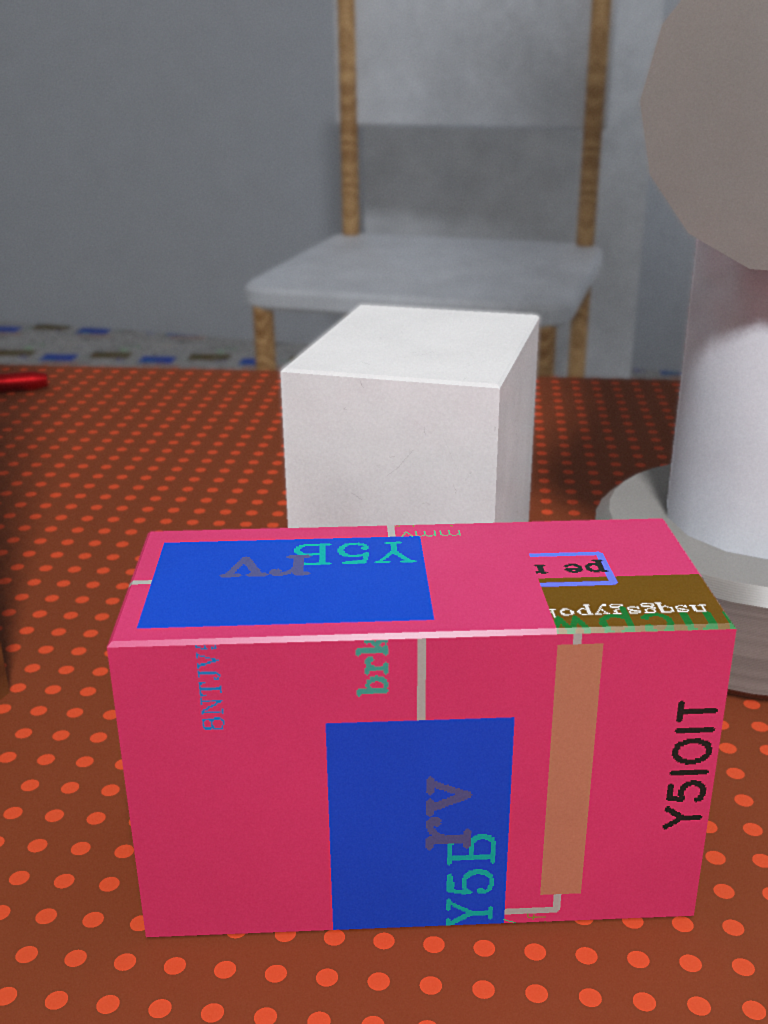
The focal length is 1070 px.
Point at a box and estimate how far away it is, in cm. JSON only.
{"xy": [417, 724], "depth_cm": 20.2}
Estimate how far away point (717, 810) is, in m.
0.257
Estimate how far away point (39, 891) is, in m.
0.235
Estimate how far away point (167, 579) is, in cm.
21.4
